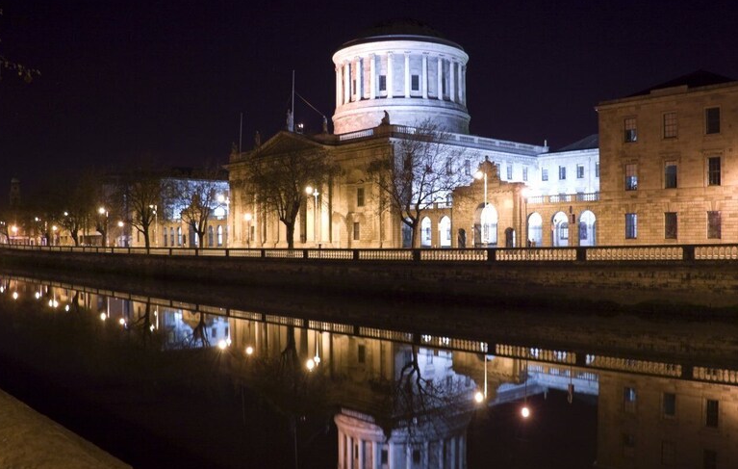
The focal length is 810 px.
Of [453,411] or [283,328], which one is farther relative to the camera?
[283,328]

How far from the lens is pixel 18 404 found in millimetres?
8365

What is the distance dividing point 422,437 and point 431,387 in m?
4.77

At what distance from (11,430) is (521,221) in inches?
2046

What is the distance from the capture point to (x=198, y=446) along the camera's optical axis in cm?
1350

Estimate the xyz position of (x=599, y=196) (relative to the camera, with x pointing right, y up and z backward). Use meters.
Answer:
(14.21, 2.31, -49.42)

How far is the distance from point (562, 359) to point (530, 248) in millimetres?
13346

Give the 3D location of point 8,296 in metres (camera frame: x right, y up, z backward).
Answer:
(-22.78, -3.89, -51.42)

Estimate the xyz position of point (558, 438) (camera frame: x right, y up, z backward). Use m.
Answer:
(3.22, -3.47, -13.66)

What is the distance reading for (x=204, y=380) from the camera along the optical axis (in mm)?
20076

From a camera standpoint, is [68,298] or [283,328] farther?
[68,298]

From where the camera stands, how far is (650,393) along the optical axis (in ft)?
57.2

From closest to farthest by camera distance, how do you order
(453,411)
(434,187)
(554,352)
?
(453,411), (554,352), (434,187)

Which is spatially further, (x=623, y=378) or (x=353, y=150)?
(x=353, y=150)

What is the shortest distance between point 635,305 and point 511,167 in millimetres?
47420

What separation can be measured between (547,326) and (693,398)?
12234 millimetres

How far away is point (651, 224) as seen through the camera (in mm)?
46500

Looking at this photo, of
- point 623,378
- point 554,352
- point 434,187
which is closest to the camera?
point 623,378

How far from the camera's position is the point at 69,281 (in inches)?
2645

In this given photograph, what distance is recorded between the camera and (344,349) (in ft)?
83.4

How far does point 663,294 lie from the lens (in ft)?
100

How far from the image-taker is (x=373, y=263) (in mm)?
42968

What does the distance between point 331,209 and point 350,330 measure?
45157 millimetres
